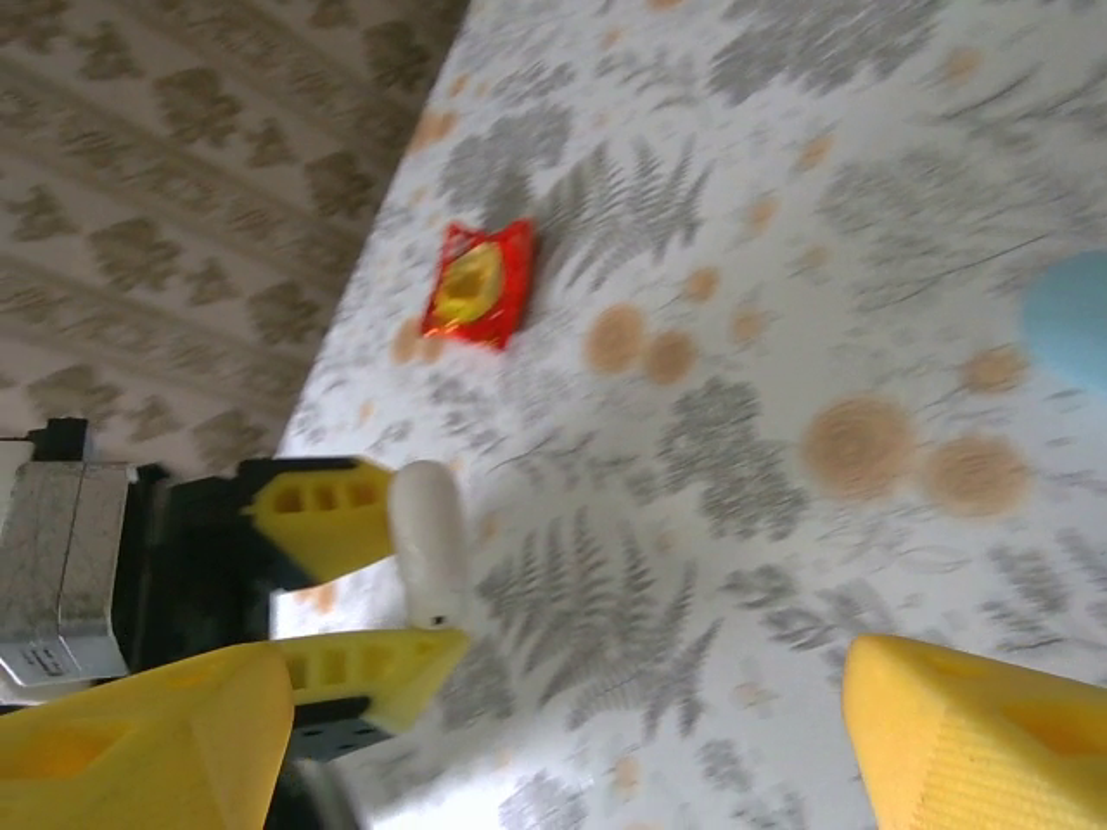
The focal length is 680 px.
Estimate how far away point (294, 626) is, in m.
0.53
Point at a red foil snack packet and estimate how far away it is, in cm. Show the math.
Pixel: (481, 286)
Opposite edges: (467, 340), (493, 234)
Size in the image = sqrt((493 - 467)^2 + (340 - 234)^2) = 109 px
Actual size: about 7.3 cm
Depth = focal length * actual size / size in the image = 680 * 7.3 / 109 = 45.5 cm
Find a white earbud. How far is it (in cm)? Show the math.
Pixel: (424, 500)
Opposite edges: (417, 463), (443, 627)
Size in the image = sqrt((443 - 417)^2 + (627 - 463)^2) = 166 px
Actual size: about 5.1 cm
Depth = focal length * actual size / size in the image = 680 * 5.1 / 166 = 20.9 cm
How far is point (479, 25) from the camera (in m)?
0.60
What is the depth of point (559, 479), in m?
0.37
